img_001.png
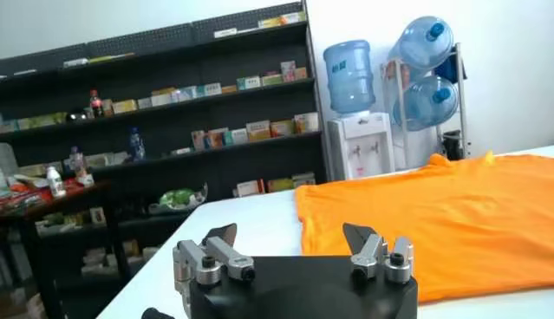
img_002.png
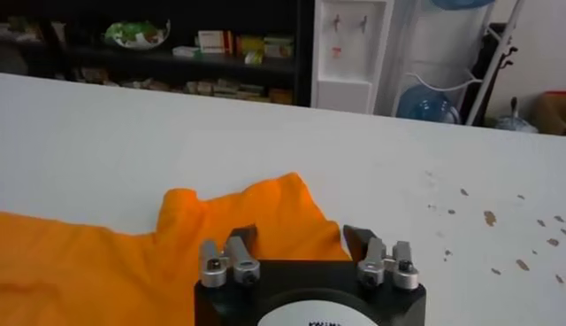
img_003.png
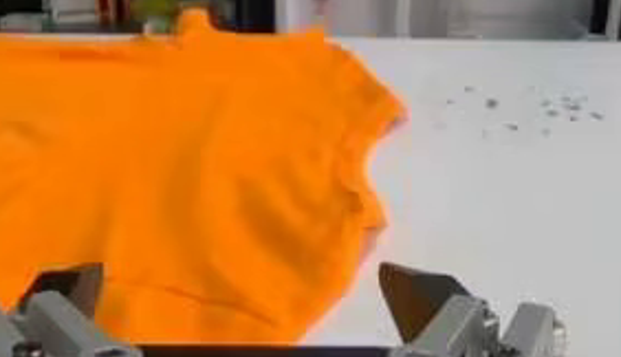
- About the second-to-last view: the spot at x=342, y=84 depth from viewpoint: 1.31 m
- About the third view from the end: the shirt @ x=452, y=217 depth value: 0.41 m
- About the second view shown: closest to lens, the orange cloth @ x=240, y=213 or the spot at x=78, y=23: the orange cloth @ x=240, y=213
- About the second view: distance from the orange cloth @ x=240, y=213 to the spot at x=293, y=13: 1.50 m
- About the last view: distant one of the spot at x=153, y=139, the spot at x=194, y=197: the spot at x=153, y=139
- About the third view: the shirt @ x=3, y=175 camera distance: 0.45 m
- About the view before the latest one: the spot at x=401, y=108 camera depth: 1.43 m
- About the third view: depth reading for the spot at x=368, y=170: 0.46 m
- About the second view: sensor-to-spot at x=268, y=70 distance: 1.43 m
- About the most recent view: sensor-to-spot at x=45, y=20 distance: 1.90 m
